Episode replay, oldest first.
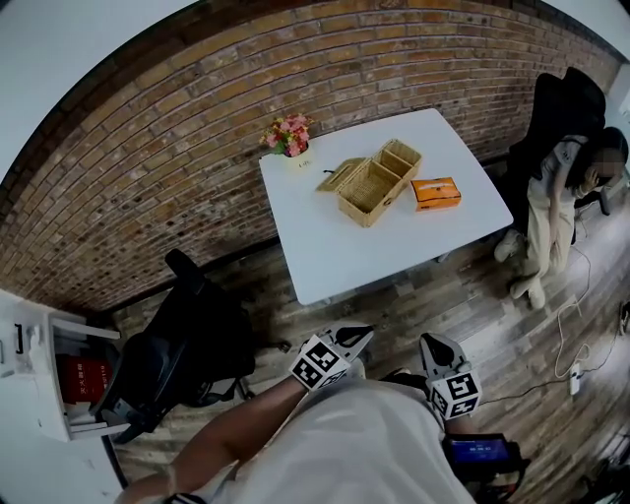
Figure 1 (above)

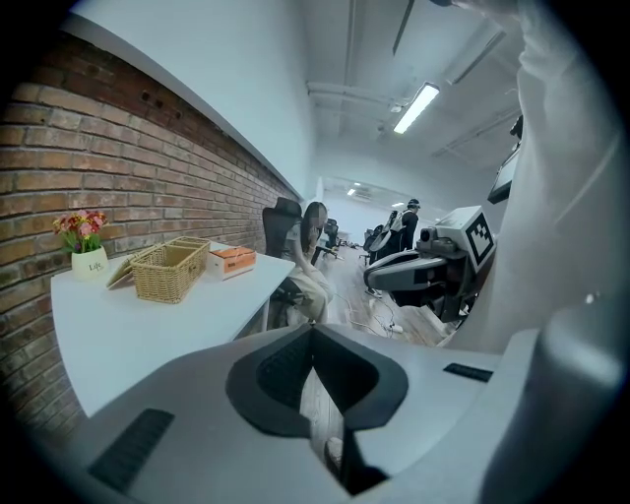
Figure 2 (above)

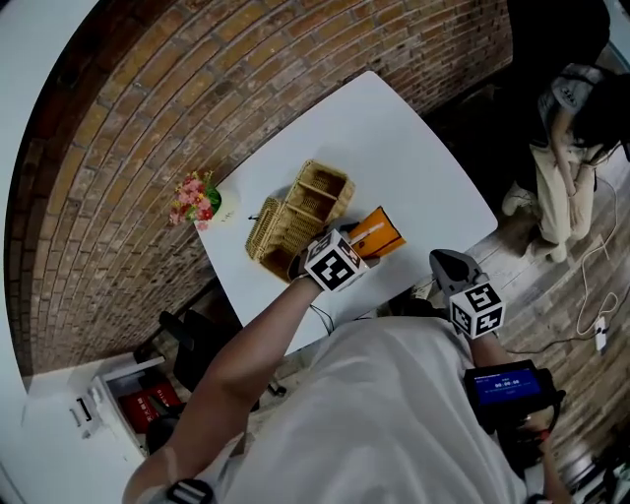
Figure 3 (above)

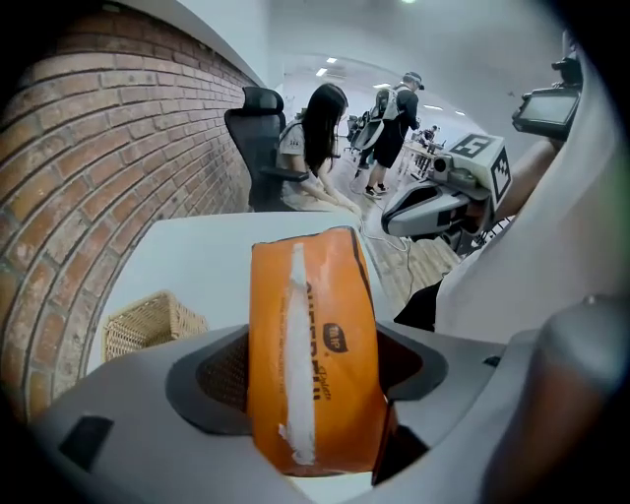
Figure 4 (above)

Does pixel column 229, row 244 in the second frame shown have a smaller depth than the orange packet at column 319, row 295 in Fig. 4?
No.
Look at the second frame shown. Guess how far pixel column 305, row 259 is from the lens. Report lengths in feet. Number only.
4.3
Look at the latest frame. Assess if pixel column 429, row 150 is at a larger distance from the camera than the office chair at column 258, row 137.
Yes.
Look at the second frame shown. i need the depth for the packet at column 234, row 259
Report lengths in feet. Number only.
1.5
